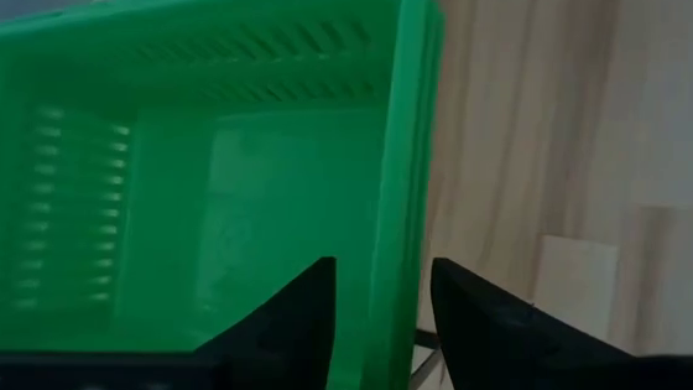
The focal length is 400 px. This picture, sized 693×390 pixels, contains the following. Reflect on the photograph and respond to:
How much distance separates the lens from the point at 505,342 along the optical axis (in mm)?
66

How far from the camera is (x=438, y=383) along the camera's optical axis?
0.266 meters

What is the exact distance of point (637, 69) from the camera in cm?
24.0

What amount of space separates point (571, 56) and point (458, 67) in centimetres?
7.1

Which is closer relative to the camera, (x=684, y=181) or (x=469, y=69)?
(x=684, y=181)

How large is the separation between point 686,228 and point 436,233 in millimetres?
143

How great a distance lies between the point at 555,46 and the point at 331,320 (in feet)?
0.831

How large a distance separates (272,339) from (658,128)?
267 millimetres

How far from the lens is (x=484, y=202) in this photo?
0.267 metres

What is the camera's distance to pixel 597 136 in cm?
24.4

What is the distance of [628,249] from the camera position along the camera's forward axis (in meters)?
0.231

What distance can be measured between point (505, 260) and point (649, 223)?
3.28 inches

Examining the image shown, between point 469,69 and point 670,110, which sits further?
point 469,69

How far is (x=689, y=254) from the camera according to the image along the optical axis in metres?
0.219

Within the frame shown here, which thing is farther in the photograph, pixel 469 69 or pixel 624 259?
pixel 469 69

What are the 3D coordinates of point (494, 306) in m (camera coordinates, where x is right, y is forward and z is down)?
(0.028, 0.075, 0.021)

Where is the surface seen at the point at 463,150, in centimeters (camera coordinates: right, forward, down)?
(8.1, 27.7, -3.1)

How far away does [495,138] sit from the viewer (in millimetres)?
269

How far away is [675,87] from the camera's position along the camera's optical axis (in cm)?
23.1

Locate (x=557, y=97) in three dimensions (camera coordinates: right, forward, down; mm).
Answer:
(136, 256, -63)

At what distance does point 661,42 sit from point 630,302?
0.511 ft
